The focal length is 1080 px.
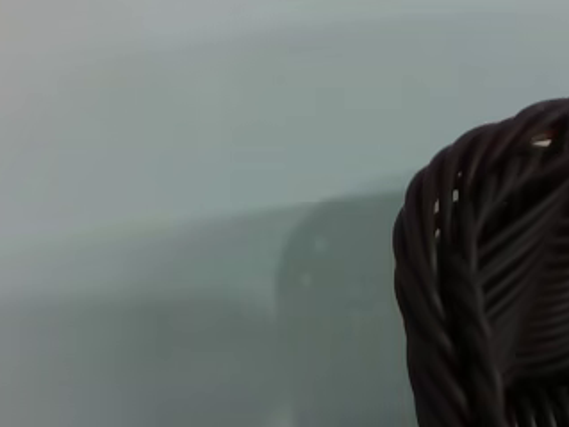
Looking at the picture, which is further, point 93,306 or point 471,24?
point 471,24

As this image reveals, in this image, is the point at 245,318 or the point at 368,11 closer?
the point at 245,318

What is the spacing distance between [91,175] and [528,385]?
0.14 metres

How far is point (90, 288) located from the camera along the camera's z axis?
300 mm

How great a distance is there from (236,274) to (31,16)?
10.7 cm

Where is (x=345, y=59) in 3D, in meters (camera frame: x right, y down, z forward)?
(0.020, -0.049, 0.355)

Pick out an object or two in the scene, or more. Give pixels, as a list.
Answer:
- brown basket (477,342)

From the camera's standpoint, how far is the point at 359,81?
35.2cm

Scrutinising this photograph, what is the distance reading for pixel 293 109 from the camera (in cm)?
34.2

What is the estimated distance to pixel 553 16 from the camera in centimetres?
38.0

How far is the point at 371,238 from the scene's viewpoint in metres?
0.32

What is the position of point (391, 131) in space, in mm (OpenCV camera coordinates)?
(34, -26, 344)

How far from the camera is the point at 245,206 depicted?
1.055 ft

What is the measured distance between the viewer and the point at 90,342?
0.957 feet

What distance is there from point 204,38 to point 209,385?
0.12 metres

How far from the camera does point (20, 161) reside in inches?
12.48

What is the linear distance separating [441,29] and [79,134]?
12.7 centimetres
